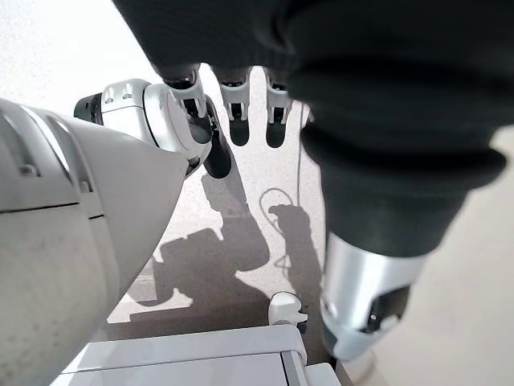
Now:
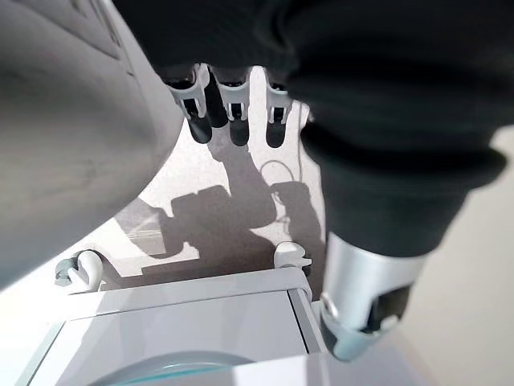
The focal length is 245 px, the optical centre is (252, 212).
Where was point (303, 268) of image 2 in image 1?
[298, 325]
